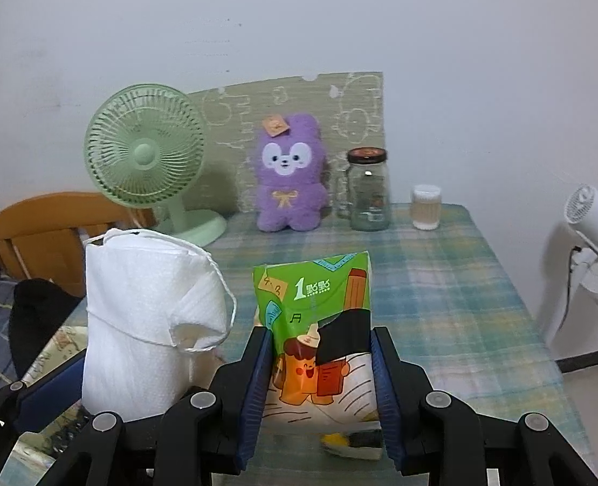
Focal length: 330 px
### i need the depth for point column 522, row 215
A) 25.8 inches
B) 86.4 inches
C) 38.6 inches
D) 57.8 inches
A

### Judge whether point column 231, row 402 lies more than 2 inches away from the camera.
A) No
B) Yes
B

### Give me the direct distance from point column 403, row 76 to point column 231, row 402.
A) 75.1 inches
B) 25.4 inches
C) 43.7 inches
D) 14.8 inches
B

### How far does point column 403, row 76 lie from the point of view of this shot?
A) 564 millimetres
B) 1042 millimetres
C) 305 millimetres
A

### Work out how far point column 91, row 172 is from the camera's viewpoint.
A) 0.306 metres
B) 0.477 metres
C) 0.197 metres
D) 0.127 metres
B

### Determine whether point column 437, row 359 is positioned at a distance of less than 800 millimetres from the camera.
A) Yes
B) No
A

